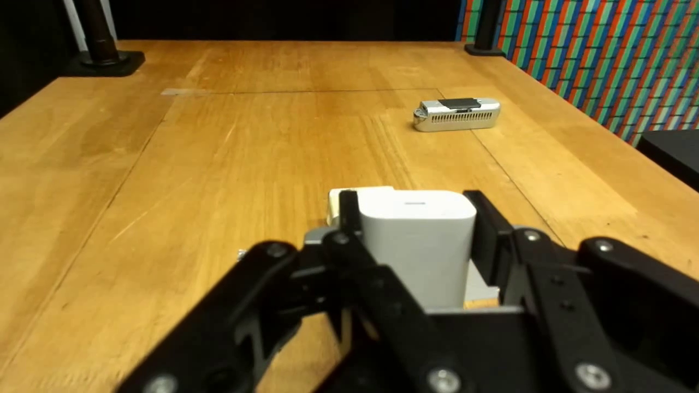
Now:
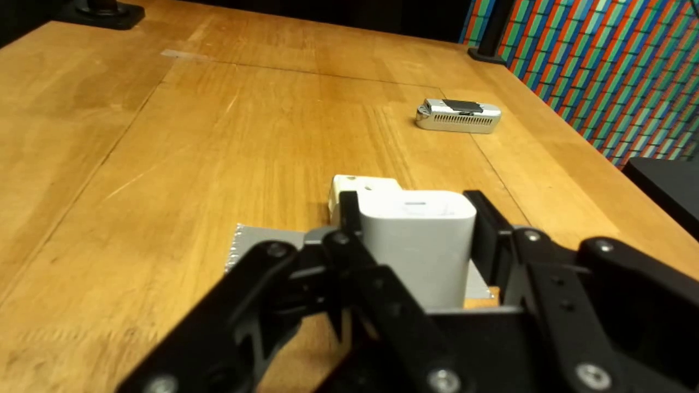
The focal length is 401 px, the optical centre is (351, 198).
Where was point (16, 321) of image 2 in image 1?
[30, 369]
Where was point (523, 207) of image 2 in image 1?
[531, 198]
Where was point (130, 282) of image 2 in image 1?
[136, 320]
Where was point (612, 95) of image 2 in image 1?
[624, 70]
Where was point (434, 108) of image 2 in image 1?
[431, 109]
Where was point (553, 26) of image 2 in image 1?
[551, 10]
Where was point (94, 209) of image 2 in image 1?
[101, 252]
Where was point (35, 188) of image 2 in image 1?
[46, 238]
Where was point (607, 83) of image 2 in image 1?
[617, 58]
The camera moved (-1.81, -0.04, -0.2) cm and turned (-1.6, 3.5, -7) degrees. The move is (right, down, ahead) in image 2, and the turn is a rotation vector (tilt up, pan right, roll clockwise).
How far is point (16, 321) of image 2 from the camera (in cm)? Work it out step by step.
In image 1: (30, 369)
Lens distortion: small
Corrected for the turn = (30, 369) rotated by (1.6, -3.5, 7) degrees = (-28, 321)
Parallax in x = -28 - 16 = -44 px
Pixels from centre = -28 - 351 = -379 px
Depth = (focal length · move right - pixels from centre · move ahead) / parallax = (401 · (-1.81) - (-379) · (-0.2)) / (-44) = (-725.81 - 75.8) / (-44) = -801.61 / (-44) = 18.2 cm
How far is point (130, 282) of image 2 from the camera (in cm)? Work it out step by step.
In image 1: (136, 320)
Lens distortion: small
Corrected for the turn = (136, 320) rotated by (1.6, -3.5, 7) degrees = (92, 283)
Parallax in x = 92 - 130 = -38 px
Pixels from centre = 92 - 351 = -259 px
Depth = (focal length · move right - pixels from centre · move ahead) / parallax = (401 · (-1.81) - (-259) · (-0.2)) / (-38) = (-725.81 - 51.8) / (-38) = -777.61 / (-38) = 20.5 cm
